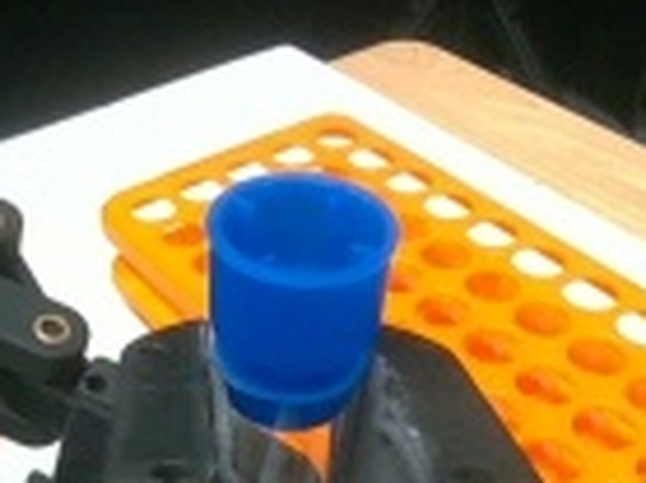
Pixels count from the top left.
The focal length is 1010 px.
**Question:** Which is the more distant of the spot at <262, 327> and the spot at <601, 109>?
**Answer:** spot at <601, 109>

**Question:** Tell me how far into the scene the spot at <299, 313> sits, measured from the camera. Answer in inches. Leave out the unit.
**Answer:** 3

**Question:** From the camera, how far is the spot at <178, 383>? Answer in inches. Leave out the unit.
**Answer:** 3

